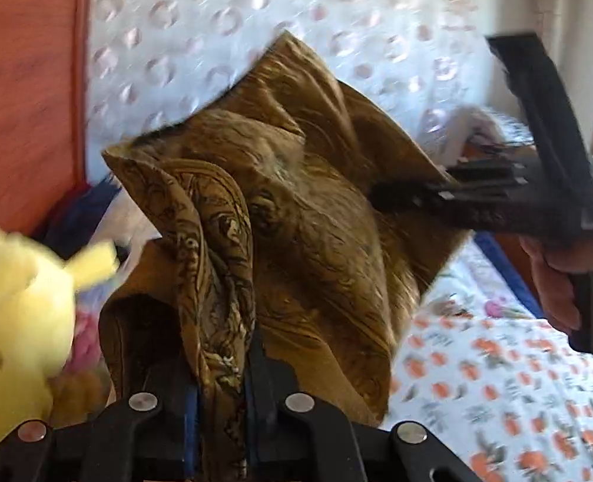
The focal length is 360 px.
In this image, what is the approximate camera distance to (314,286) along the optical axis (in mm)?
134

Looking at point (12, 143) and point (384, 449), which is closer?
point (384, 449)

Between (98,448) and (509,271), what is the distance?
1.36 metres

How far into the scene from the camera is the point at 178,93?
168.0 cm

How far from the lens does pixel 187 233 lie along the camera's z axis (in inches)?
3.75

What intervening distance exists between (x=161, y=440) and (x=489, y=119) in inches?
87.61

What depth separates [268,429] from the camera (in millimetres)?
70

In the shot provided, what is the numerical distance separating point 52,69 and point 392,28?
1675mm

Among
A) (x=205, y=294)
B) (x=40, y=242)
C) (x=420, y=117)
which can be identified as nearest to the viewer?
(x=205, y=294)

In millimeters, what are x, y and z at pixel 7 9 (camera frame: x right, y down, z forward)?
(-486, -432, 395)

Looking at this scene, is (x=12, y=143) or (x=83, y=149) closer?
(x=12, y=143)

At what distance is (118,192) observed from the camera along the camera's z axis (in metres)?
0.89

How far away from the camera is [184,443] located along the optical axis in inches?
2.52

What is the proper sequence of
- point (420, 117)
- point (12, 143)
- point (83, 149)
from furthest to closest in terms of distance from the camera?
1. point (420, 117)
2. point (83, 149)
3. point (12, 143)

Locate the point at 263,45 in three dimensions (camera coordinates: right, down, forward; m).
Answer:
(-0.126, -0.978, 1.632)

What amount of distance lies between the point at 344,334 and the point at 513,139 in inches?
81.47

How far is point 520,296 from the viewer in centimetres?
101.3

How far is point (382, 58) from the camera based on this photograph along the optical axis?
5.773ft

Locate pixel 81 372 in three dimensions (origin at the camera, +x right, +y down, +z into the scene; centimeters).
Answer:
(-30.1, 19.3, 43.1)

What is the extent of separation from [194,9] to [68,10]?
1.01 m

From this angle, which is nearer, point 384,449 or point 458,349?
point 384,449

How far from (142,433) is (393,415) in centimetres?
26.1

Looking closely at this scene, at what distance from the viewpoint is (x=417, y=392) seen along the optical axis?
0.987 feet
